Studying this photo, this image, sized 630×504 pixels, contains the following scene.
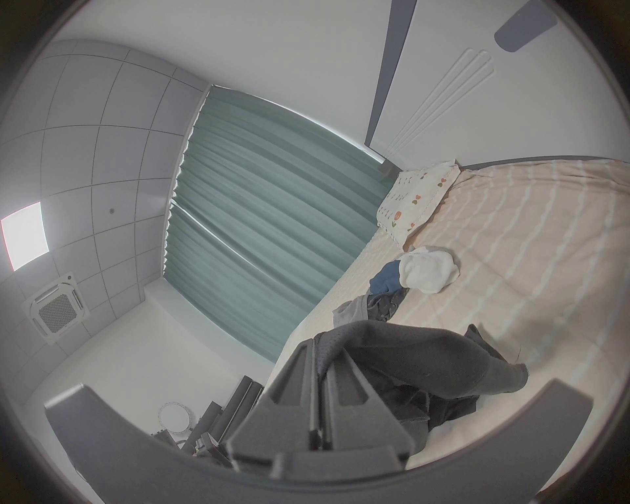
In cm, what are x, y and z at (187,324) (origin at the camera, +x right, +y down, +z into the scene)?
(-218.5, 125.0, 237.9)

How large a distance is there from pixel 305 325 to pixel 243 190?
61.79 inches

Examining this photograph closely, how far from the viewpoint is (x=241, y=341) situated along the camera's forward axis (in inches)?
106.60

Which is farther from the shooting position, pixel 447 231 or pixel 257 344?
pixel 257 344

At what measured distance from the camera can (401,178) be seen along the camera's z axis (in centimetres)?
100.5

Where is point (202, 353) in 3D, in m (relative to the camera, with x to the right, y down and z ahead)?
(-1.863, 1.687, 2.245)

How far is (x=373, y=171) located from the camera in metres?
1.459

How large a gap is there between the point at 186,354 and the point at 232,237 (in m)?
2.137

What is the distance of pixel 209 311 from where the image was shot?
2.628 m

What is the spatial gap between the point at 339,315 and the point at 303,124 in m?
1.700

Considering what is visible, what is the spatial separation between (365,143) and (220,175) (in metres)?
1.638

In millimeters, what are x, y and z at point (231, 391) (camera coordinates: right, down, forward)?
(-1310, 2209, 2058)

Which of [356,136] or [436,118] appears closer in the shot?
[436,118]

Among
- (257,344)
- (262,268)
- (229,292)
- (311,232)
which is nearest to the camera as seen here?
(311,232)

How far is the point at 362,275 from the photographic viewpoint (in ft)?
3.301

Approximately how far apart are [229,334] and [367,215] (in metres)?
2.981

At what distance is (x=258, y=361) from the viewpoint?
262.3 cm

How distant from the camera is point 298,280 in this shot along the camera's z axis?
199.8 centimetres

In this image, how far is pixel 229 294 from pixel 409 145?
266.6 centimetres

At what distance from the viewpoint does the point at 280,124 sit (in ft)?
4.770

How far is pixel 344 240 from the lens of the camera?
1724 mm

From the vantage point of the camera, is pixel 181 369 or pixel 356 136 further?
pixel 181 369

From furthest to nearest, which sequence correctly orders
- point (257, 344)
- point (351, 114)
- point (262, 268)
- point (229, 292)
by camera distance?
point (257, 344) > point (229, 292) > point (262, 268) > point (351, 114)
